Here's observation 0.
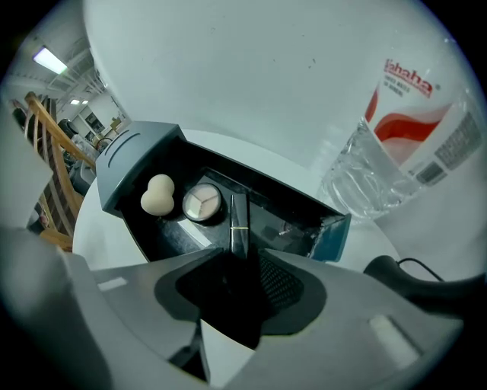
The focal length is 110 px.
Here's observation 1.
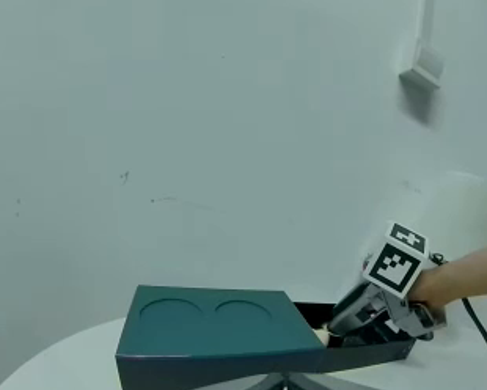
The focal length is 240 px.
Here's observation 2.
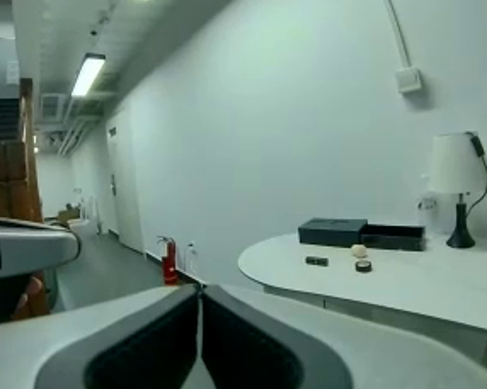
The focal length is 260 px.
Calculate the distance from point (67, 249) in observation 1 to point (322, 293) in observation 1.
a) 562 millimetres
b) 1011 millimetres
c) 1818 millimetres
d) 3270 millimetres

a

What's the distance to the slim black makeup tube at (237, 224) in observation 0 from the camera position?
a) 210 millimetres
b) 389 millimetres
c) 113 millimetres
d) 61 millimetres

c

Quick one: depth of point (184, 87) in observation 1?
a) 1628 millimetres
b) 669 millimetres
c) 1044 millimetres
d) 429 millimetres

d

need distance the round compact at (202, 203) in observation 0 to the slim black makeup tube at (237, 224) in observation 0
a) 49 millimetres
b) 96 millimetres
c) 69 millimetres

a

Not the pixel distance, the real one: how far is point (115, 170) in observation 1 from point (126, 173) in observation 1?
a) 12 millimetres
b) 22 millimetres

b

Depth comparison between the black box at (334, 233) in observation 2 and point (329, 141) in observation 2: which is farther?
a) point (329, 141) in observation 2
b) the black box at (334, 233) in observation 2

a

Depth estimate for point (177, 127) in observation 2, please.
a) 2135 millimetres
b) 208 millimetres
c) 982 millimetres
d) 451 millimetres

a

